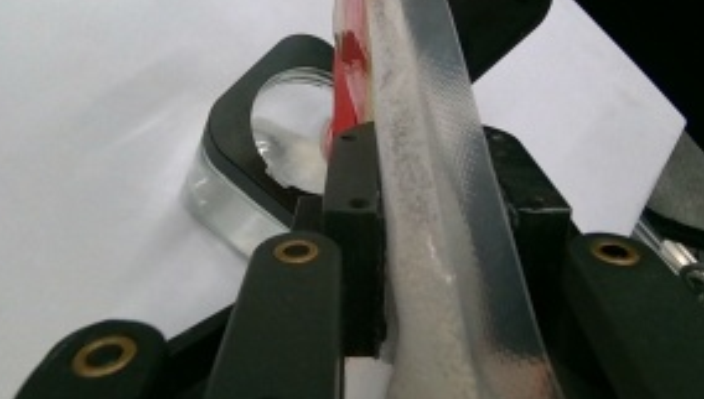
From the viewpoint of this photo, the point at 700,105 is 1096mm away.
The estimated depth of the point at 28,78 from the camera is 259mm.
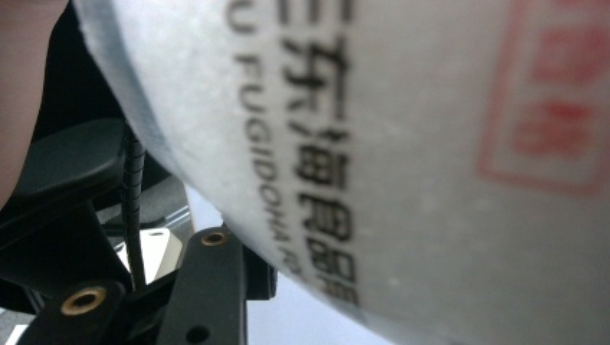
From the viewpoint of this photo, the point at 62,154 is 242mm away.
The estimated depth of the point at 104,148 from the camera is 239mm.
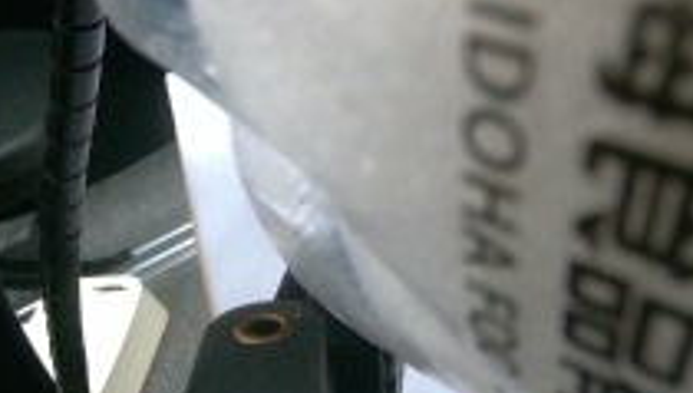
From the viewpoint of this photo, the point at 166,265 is 1252mm away.
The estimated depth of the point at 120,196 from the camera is 1403mm.
